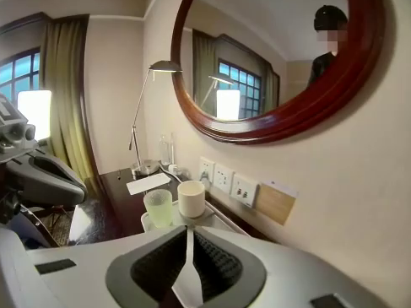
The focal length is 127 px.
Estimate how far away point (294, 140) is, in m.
0.23
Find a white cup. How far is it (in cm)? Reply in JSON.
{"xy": [190, 197], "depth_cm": 35.2}
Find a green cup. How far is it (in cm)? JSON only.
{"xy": [159, 208], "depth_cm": 31.8}
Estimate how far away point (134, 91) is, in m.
1.14
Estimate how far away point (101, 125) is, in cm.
108.0
